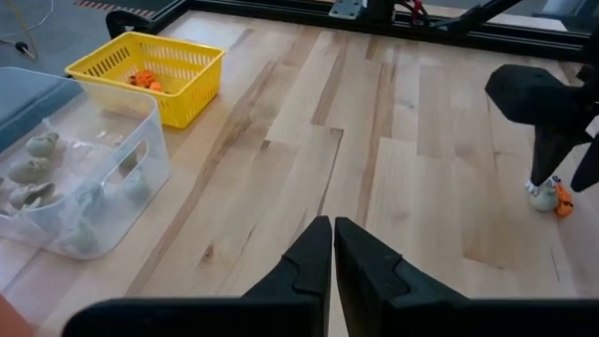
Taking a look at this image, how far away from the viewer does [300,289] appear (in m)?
0.060

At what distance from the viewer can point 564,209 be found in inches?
12.00

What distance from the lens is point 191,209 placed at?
0.310 meters

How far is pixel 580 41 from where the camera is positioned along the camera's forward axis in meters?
0.533

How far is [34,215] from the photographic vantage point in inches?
8.33

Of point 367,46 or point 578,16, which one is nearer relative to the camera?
point 367,46

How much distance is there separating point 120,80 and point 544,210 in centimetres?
52.6

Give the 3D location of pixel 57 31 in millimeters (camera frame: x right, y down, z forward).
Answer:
(-1861, -1053, 2502)

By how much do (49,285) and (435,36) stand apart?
62.0 cm

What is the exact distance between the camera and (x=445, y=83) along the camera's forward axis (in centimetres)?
47.4

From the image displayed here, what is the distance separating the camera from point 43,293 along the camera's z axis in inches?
9.94

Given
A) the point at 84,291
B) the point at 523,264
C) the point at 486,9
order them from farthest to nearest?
the point at 486,9 > the point at 523,264 > the point at 84,291

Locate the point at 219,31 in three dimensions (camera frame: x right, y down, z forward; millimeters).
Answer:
(-141, -243, 576)

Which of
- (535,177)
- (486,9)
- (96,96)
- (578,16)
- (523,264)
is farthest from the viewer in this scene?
(578,16)

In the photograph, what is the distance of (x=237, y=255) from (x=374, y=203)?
0.139 m

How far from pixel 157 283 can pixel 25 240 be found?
11.6cm

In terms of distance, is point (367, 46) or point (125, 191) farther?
point (367, 46)

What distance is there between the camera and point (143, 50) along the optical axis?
17.76 inches

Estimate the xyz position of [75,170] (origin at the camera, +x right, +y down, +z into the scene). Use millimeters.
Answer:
(-237, 3, 341)

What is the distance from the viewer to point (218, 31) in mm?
576

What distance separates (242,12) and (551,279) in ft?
2.028

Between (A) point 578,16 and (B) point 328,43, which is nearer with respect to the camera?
(B) point 328,43

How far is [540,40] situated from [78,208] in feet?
2.299
